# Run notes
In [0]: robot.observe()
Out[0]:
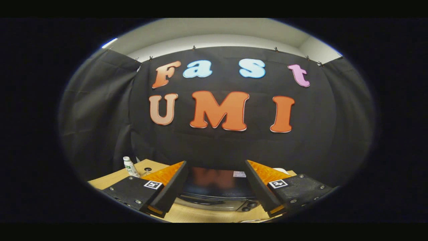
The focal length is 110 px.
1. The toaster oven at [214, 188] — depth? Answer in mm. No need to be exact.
roughly 326 millimeters
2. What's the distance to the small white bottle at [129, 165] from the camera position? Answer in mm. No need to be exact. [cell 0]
roughly 433 millimeters
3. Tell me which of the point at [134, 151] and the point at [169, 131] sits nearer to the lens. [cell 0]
the point at [169, 131]
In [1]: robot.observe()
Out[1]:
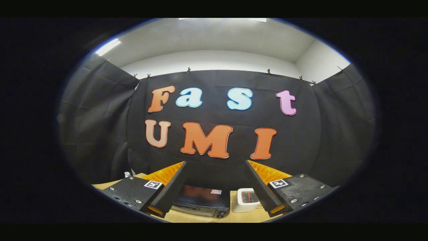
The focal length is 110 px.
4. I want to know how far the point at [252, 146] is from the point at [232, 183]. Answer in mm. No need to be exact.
roughly 365 millimeters
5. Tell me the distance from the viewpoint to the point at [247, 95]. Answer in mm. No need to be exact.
roughly 810 millimeters
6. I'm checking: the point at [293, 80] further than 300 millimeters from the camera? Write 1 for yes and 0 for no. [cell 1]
1
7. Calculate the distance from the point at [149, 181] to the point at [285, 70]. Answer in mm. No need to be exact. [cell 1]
roughly 2278 millimeters
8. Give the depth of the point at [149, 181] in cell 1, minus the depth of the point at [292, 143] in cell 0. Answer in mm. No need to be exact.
-565 millimeters
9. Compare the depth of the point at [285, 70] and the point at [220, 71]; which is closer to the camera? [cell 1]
the point at [220, 71]
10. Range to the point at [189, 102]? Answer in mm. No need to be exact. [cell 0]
roughly 756 millimeters
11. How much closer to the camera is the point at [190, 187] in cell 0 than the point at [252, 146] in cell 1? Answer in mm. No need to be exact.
436 millimeters
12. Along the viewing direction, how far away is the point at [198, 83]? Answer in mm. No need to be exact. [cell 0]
roughly 729 millimeters
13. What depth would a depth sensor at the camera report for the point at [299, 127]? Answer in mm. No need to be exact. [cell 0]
roughly 624 millimeters
